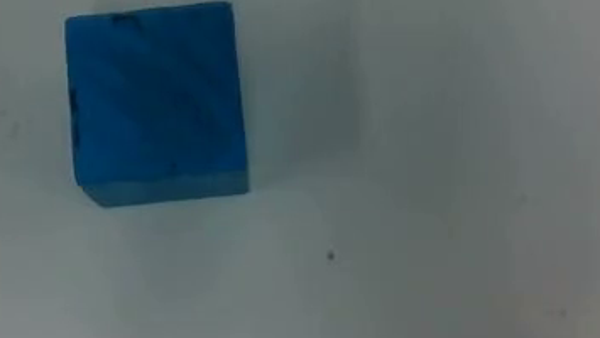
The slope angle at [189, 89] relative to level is 1 degree.
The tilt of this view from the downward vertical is 11 degrees.
